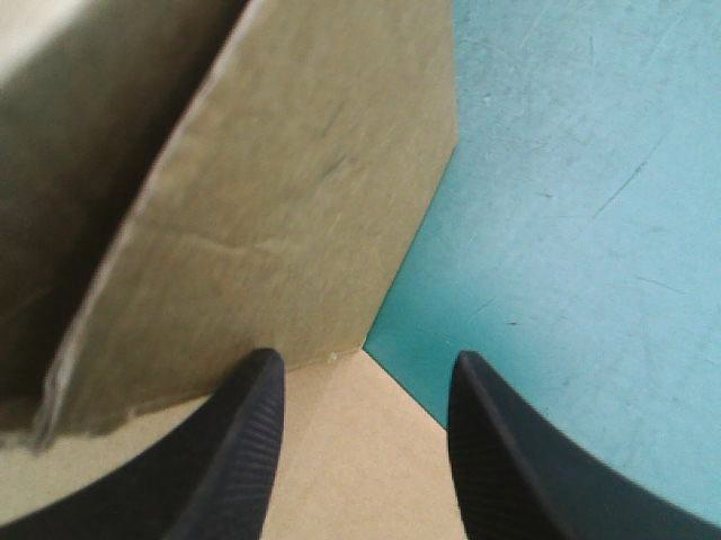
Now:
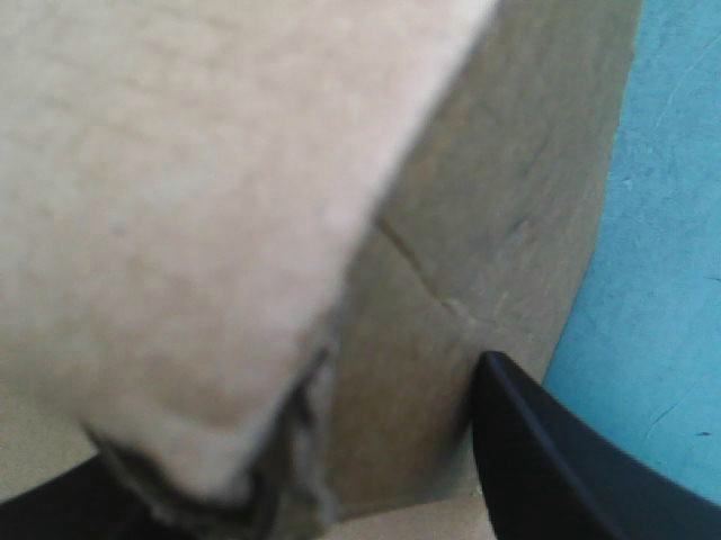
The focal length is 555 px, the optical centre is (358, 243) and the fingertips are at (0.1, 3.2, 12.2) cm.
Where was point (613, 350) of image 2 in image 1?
[451, 249]
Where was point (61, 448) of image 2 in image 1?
out of view
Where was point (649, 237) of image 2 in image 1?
[497, 153]
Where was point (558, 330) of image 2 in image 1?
[415, 222]
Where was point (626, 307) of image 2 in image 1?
[468, 213]
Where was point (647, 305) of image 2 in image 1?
[485, 213]
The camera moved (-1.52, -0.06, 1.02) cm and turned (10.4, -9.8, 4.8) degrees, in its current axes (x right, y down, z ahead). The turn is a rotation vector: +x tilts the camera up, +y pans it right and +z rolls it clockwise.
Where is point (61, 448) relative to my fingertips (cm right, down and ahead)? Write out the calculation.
Match in image 1: out of view, so can't triangulate
Depth by eye ≈ 28.6 cm
Right of the camera ≈ -15.1 cm
Down from the camera ≈ 10.4 cm
Offset = (right, down, depth) - fingertips = (-15.1, 10.4, 28.6) - (0.1, 3.2, 12.2) = (-15.2, 7.2, 16.4) cm
Between the fingers? no
